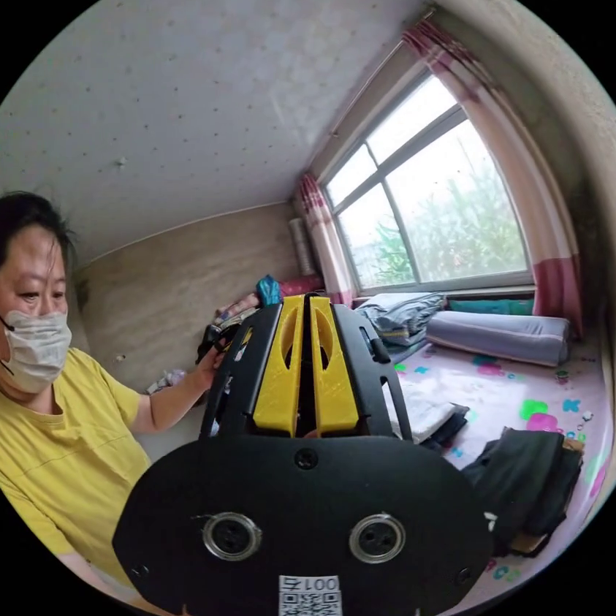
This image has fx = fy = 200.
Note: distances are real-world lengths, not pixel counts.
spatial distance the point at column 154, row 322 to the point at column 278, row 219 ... 9.3 feet
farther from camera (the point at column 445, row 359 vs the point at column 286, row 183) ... the point at column 286, row 183
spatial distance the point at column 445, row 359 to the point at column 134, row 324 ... 13.8 feet
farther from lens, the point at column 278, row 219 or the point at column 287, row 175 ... the point at column 278, row 219
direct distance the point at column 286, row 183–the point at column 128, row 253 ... 10.0 feet
